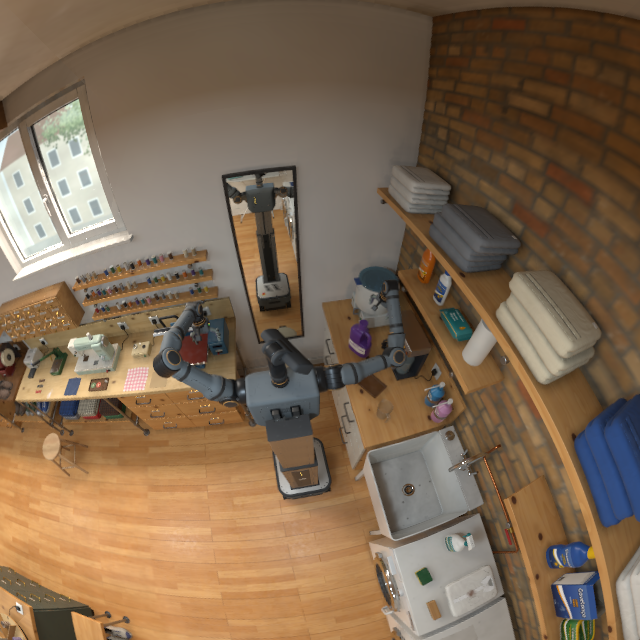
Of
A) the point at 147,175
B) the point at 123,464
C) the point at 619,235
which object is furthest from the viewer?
the point at 123,464

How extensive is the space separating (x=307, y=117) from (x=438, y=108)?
724 mm

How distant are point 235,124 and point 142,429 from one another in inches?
104.95

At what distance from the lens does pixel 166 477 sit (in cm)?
200.1

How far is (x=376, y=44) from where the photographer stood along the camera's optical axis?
36.49 inches

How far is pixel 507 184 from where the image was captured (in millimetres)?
874

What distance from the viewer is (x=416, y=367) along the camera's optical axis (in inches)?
67.91

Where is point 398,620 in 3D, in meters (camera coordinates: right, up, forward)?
(0.511, -1.954, 0.996)

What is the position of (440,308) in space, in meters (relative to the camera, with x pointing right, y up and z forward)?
(0.640, 0.061, 1.388)

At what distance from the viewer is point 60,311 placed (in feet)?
4.796

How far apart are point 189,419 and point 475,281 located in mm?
2430

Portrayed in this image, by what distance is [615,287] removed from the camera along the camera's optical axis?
1.641ft

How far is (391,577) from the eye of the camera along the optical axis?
1.088 meters

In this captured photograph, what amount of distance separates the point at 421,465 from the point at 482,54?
7.823 feet

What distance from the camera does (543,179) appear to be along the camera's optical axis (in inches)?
27.10

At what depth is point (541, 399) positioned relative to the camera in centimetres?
61.0

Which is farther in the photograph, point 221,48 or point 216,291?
point 216,291

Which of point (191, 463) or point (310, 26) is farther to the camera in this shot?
point (191, 463)

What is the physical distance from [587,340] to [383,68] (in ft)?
5.096

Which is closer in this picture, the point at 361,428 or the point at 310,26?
the point at 310,26

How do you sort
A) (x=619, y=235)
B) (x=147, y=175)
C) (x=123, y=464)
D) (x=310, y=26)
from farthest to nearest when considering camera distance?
(x=123, y=464) > (x=147, y=175) > (x=310, y=26) > (x=619, y=235)

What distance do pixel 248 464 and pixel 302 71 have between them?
2821 millimetres

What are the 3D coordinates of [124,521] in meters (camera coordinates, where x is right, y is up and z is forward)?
(-1.792, -1.847, 1.631)
